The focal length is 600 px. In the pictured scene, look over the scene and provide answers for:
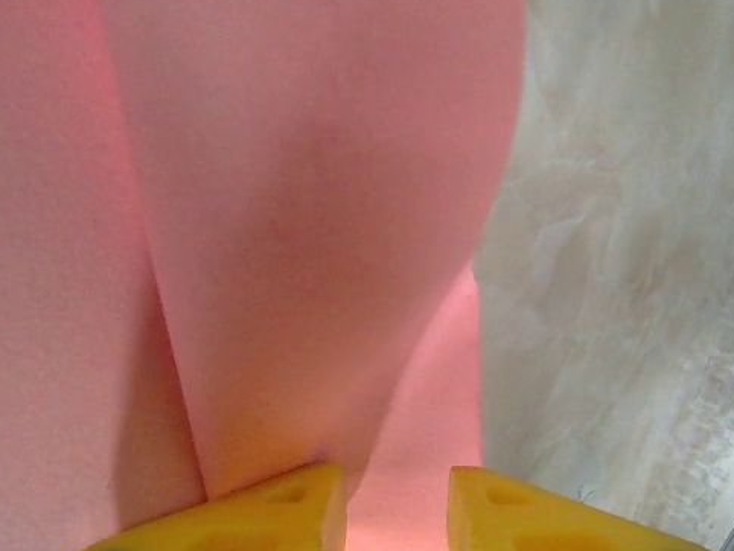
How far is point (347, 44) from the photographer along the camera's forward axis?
0.072m

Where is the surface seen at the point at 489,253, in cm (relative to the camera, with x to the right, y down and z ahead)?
(2.3, -0.4, 11.1)

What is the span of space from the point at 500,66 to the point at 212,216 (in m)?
0.054

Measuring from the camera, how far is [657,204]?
16.8cm

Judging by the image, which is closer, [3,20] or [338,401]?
[3,20]

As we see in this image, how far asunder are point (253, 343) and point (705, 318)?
227 millimetres

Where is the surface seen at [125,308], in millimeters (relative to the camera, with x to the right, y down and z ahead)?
(-25, 3, 63)

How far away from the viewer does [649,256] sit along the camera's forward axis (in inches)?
6.84

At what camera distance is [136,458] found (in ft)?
0.228

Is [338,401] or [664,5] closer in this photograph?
[338,401]

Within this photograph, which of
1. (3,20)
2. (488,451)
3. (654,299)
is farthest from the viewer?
(654,299)

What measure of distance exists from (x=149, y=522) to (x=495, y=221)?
7.4cm

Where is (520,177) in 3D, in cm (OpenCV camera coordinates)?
(2.9, -1.8, 11.2)

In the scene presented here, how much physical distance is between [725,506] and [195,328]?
501 millimetres

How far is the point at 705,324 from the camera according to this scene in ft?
0.803

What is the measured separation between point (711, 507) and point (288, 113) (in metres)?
0.439

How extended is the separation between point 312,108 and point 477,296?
4.8 centimetres

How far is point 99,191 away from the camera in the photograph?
5.8cm

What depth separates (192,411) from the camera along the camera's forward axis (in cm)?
7.2

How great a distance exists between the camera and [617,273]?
6.27 inches

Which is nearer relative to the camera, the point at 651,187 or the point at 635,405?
the point at 651,187

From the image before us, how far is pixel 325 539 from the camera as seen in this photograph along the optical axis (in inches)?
2.98

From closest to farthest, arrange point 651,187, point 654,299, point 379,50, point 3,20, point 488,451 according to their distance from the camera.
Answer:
point 3,20 < point 379,50 < point 488,451 < point 651,187 < point 654,299
